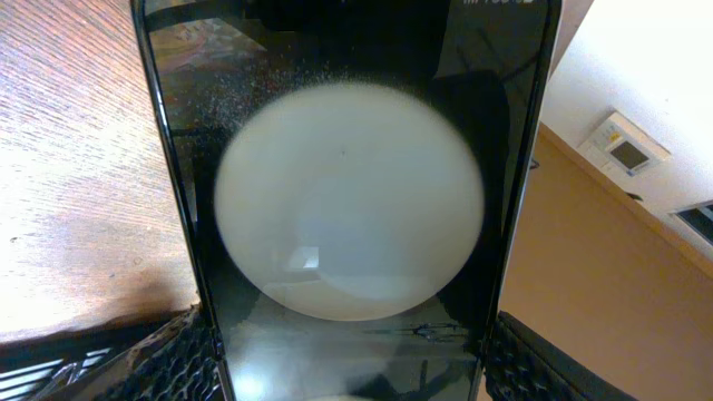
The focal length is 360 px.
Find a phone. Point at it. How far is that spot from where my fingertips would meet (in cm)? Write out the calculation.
Where the fingertips would meet: at (353, 329), depth ≈ 9.5 cm
Phone: at (263, 61), depth ≈ 6.8 cm
Forward = object depth − fingertip depth = 6.8 − 9.5 = -2.7 cm
Right of the fingertips ≈ -1.7 cm
Down from the fingertips ≈ -6.0 cm
Total distance = √(forward² + right² + down²) = √((-2.7)² + (-1.7)² + (-6.0)²) = 6.8 cm
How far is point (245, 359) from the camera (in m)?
0.094
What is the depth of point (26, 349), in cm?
29.5
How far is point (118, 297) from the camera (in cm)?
32.7
